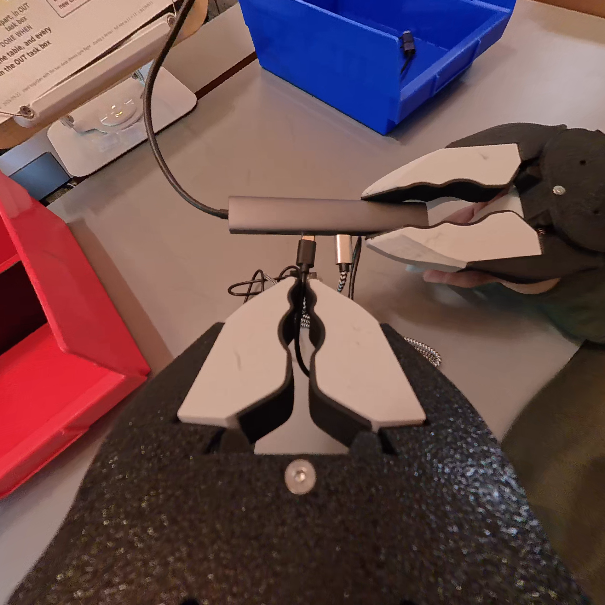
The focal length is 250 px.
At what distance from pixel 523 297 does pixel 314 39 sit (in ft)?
1.203

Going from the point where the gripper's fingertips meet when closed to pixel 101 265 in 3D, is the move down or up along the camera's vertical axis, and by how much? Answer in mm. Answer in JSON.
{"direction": "up", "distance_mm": 35}

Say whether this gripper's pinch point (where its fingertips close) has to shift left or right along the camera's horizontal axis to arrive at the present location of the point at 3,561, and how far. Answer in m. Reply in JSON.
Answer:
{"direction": "left", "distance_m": 0.253}

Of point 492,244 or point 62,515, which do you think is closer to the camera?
point 492,244

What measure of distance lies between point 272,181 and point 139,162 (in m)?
0.213

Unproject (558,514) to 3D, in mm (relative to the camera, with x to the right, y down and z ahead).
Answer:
(154, 128, 153)

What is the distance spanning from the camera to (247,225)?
14.4 centimetres

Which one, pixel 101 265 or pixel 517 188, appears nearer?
pixel 517 188

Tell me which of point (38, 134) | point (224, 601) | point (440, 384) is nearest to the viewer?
point (224, 601)

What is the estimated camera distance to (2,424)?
255 mm

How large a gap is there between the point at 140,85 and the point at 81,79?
21.0 centimetres

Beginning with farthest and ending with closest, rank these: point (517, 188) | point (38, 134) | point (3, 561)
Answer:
point (38, 134) > point (3, 561) > point (517, 188)

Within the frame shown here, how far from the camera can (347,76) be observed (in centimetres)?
30.4

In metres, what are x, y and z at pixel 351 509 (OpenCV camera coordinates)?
(0.009, 0.036, 0.045)

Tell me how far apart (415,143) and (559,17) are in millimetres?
316

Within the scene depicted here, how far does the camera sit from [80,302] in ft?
0.735

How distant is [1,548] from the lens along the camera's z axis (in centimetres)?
21.9

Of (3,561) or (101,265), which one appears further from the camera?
(101,265)

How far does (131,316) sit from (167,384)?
0.866 ft

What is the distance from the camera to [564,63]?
0.335 m

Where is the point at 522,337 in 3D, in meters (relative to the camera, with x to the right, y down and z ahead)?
(0.197, 0.032, 0.227)

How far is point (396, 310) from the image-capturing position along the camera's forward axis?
0.250m

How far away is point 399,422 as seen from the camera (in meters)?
0.063

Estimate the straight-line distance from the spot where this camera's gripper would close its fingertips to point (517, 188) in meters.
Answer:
0.148

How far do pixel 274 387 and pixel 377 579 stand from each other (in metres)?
0.042

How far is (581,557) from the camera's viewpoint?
0.149 m

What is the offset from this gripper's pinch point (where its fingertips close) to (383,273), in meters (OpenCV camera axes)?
(0.085, -0.019, 0.122)
